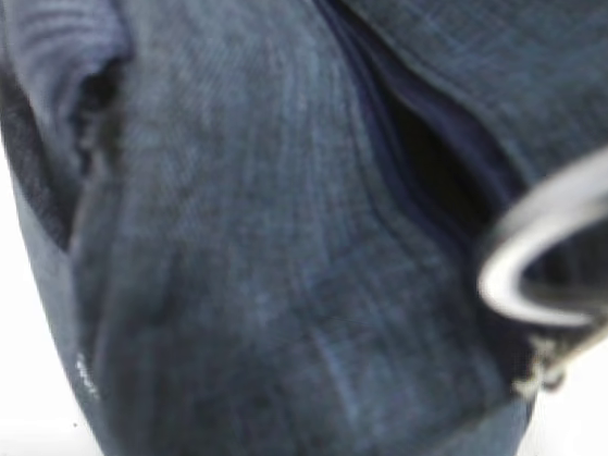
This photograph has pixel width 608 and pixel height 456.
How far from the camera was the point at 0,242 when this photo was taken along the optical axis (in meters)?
0.281

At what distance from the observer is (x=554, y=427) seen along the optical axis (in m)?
0.234

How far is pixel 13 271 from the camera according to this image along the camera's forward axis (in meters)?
0.272

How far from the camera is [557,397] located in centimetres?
24.1

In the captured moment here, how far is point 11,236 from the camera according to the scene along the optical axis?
282mm

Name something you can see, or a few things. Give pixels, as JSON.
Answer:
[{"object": "lunch bag", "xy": [270, 284]}]

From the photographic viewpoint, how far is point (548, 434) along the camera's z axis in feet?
0.764

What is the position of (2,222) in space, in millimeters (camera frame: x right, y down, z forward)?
(-160, -3, 287)

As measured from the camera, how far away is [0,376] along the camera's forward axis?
245 millimetres

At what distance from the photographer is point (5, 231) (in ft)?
0.931

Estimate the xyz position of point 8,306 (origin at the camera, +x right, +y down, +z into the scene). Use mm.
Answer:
(-143, 38, 262)
